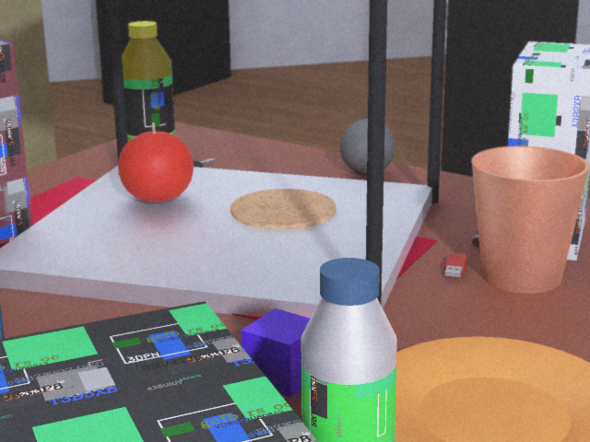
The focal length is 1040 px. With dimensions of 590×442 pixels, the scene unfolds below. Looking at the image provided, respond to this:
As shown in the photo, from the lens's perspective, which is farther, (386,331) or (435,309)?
(435,309)

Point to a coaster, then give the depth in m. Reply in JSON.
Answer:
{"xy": [283, 208], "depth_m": 0.921}

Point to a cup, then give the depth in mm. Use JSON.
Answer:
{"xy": [526, 215], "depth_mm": 765}

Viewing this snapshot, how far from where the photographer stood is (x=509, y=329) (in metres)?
0.741

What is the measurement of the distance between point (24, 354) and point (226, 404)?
5.30 inches

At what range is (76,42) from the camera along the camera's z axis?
13.301 feet

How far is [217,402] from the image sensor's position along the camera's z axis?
555mm

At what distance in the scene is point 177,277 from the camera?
0.793 m

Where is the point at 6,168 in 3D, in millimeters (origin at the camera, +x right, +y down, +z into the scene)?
(-245, -44, 885)

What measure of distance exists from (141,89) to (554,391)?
0.631 metres

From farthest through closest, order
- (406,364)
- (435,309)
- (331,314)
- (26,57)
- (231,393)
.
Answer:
(26,57) > (435,309) > (406,364) > (231,393) > (331,314)

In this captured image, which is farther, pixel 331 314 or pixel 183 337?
pixel 183 337

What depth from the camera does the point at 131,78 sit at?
44.30 inches

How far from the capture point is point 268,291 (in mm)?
768

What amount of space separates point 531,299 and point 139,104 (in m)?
0.526

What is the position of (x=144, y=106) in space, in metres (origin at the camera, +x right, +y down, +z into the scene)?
(-0.164, -0.125, 1.134)

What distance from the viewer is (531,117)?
825 millimetres

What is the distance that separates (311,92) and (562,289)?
3.118 meters

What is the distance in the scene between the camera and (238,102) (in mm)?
3744
